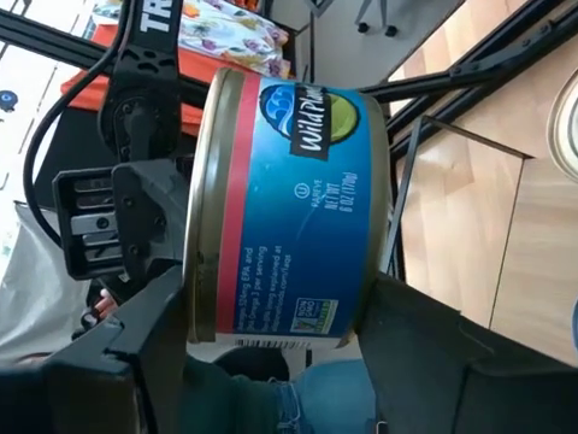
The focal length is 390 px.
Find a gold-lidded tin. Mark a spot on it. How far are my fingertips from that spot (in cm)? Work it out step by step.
Where the fingertips would meet: pixel (278, 283), depth ~ 10.9 cm
Gold-lidded tin: pixel (287, 215), depth ~ 8.6 cm
Forward = object depth - fingertip depth = 8.6 - 10.9 = -2.3 cm
Right of the fingertips ~ 0.0 cm
Down from the fingertips ~ -1.9 cm
Straight-line distance = sqrt(forward**2 + right**2 + down**2) = sqrt((-2.3)**2 + 0.0**2 + (-1.9)**2) = 3.0 cm
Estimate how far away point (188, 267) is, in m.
0.090
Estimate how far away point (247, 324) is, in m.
0.096
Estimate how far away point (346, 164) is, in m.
0.089
